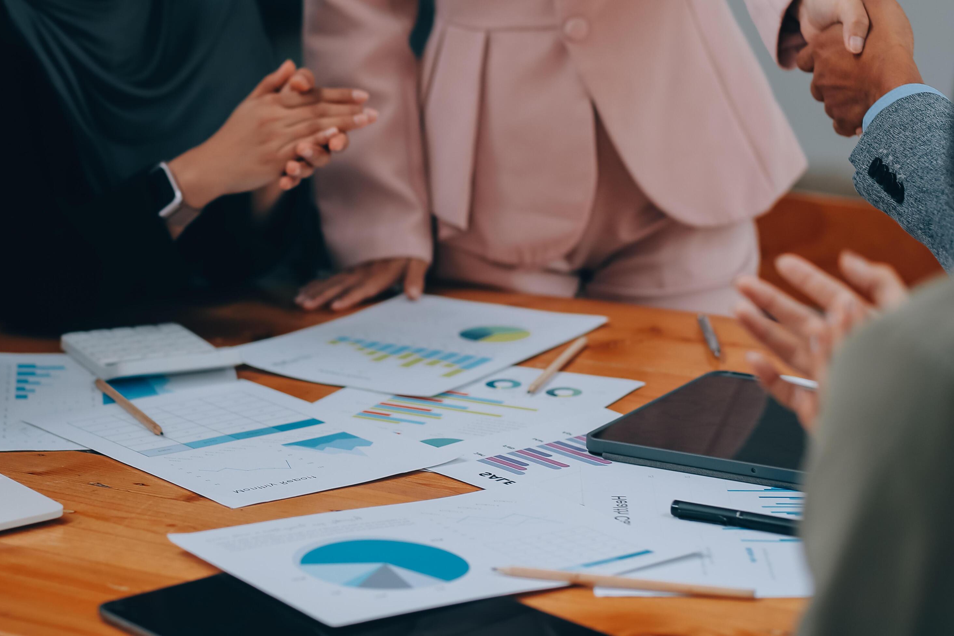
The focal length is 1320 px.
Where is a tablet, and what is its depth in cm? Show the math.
Pixel: (710, 433)
Edge pixels: (586, 435), (806, 438)
Size in the image = √((806 − 586)² + (438 − 435)²) = 220 px
Real size ≈ 15.8 cm
Depth = focal length × real size ÷ size in the image = 1320 × 15.8 ÷ 220 = 94.8 cm
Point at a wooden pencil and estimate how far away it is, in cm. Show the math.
Pixel: (629, 583)
Edge pixels: (493, 568), (754, 595)
Size in the image = √((754 − 493)² + (595 − 568)²) = 262 px
Real size ≈ 15.0 cm
Depth = focal length × real size ÷ size in the image = 1320 × 15.0 ÷ 262 = 75.6 cm
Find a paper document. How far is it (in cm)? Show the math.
Pixel: (418, 551)
Edge pixels: (177, 544), (680, 551)
Size in the image = √((680 − 177)² + (551 − 544)²) = 503 px
Real size ≈ 30.2 cm
Depth = focal length × real size ÷ size in the image = 1320 × 30.2 ÷ 503 = 79.3 cm
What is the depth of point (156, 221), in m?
1.293
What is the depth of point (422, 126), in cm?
154.2
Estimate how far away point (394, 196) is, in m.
1.486
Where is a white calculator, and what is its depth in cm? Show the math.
Pixel: (145, 350)
Edge pixels: (63, 348), (237, 354)
Size in the image = √((237 − 63)² + (354 − 348)²) = 174 px
Real size ≈ 15.1 cm
Depth = focal length × real size ÷ size in the image = 1320 × 15.1 ÷ 174 = 114.6 cm
